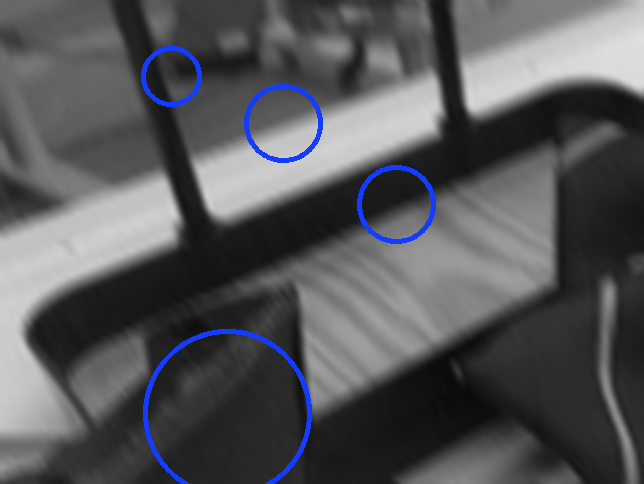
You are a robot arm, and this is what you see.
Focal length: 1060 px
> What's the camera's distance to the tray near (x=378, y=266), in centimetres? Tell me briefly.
32.8 cm or so.
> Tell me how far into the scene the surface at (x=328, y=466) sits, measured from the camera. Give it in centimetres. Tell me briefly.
Estimated at 24.7 cm.
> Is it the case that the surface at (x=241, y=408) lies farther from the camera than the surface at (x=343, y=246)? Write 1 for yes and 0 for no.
0
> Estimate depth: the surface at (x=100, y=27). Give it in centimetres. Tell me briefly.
About 261.2 cm from the camera.
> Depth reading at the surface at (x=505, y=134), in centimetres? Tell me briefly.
I'd estimate 36.0 cm.
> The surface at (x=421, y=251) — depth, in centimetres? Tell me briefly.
That's 32.9 cm.
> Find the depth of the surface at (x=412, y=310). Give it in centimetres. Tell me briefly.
Somewhere near 30.4 cm.
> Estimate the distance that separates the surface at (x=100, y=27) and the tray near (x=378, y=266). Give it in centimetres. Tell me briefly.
Roughly 238.6 cm.
